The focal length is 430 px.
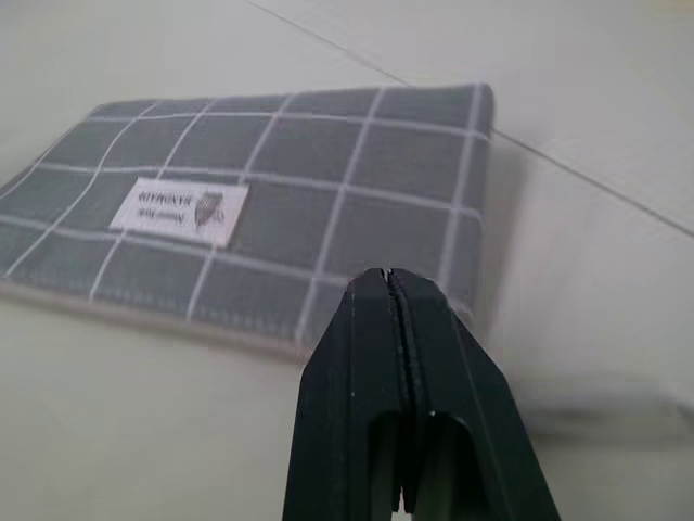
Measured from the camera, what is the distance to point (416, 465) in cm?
6.1

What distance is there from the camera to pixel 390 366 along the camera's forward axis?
0.207ft

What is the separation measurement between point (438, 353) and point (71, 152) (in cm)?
21.5

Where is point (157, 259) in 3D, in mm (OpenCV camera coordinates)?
(-67, 0, 156)

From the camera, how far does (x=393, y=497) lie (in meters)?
0.06

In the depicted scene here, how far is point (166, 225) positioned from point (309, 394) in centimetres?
12.2

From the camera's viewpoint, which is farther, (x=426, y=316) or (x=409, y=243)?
(x=409, y=243)

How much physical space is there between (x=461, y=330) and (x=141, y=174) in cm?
16.1

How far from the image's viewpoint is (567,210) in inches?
6.52

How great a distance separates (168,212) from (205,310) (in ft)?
0.16

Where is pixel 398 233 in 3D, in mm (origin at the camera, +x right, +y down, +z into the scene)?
(20, -9, 148)

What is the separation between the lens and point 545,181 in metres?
0.17

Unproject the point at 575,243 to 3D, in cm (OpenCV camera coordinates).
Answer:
(8.6, -0.6, 15.6)

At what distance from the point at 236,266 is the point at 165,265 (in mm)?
29

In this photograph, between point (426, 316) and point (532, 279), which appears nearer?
point (426, 316)

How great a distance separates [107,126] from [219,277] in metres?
0.12

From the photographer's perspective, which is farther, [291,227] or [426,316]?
[291,227]

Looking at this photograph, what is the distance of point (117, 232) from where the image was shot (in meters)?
0.17

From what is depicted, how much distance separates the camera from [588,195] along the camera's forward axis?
0.555ft

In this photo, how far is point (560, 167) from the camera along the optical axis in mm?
178

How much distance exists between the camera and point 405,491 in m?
0.07
